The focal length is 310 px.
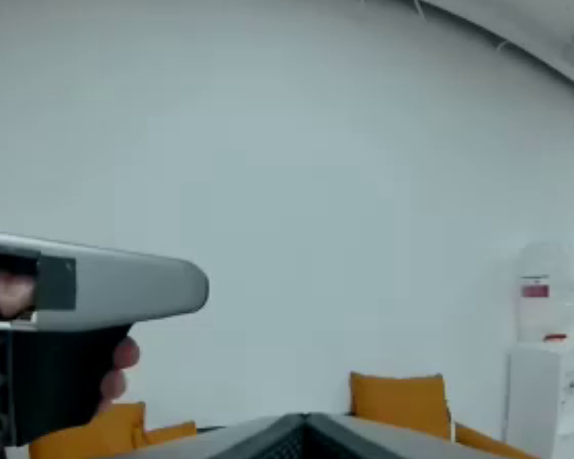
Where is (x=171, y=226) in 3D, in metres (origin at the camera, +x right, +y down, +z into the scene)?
(-0.387, -0.013, 1.008)

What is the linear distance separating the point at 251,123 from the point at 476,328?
1.288 meters

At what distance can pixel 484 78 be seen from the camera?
1.516 meters

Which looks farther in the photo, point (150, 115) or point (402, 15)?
point (402, 15)

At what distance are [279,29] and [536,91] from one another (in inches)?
68.67

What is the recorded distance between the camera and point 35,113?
3.194ft

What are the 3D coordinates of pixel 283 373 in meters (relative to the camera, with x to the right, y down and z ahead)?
(-0.015, 0.493, 0.987)

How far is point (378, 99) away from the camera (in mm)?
1292

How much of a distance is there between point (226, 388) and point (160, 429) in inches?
9.78

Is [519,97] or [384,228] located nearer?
[384,228]

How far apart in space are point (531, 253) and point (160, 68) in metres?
1.751

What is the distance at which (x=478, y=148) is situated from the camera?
1.385 metres

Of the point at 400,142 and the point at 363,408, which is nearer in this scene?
the point at 363,408

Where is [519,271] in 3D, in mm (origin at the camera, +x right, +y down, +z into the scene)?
(1098, 183, 1224)

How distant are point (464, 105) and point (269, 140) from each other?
1.069 metres

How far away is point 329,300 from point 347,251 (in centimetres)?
19.6

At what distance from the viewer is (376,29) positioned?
1.385 metres

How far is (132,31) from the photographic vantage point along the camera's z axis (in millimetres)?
1114

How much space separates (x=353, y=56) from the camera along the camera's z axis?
131.3cm

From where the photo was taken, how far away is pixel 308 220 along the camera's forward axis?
1115mm

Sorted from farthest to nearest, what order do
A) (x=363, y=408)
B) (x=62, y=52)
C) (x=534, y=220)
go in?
(x=534, y=220)
(x=62, y=52)
(x=363, y=408)

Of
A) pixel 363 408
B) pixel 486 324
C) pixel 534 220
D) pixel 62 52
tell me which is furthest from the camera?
pixel 534 220

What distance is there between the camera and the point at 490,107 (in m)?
1.475
